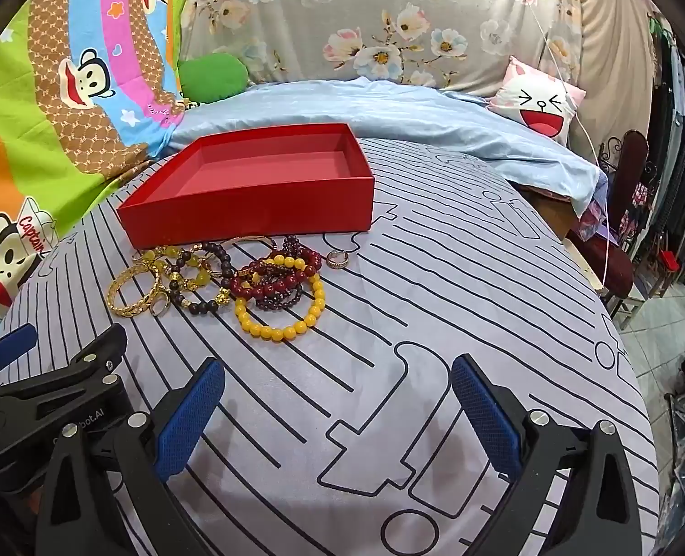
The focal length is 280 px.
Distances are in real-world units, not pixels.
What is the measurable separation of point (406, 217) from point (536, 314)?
0.151 metres

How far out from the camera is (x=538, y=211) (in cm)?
57.8

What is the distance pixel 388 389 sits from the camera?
141mm

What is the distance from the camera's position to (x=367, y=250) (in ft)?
0.749

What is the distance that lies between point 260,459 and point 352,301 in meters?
0.114

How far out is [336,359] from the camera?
6.10 inches

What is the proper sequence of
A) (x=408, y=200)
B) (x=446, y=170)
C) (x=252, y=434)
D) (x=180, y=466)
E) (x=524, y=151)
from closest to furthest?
(x=180, y=466)
(x=252, y=434)
(x=408, y=200)
(x=446, y=170)
(x=524, y=151)

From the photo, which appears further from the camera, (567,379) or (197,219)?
(197,219)

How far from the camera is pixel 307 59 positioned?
1003 millimetres

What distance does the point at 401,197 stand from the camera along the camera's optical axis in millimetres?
301

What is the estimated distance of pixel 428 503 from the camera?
0.094 metres

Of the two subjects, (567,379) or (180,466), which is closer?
(180,466)

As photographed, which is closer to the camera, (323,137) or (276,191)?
(276,191)

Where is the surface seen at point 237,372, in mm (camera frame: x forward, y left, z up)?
(147, 59, -54)

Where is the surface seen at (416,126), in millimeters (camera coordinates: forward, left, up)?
(529, -160, 325)

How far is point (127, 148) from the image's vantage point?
446mm

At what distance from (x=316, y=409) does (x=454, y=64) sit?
143.7 centimetres

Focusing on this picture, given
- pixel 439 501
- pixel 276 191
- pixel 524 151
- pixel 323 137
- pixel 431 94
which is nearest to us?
pixel 439 501

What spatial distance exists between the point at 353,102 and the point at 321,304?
70.1cm

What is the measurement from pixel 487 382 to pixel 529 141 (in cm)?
75.8

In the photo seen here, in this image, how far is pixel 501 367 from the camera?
5.75 inches

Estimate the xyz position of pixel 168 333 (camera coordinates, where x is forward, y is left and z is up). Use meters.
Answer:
(0.164, 0.119, -0.038)

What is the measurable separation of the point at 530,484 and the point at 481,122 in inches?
32.77
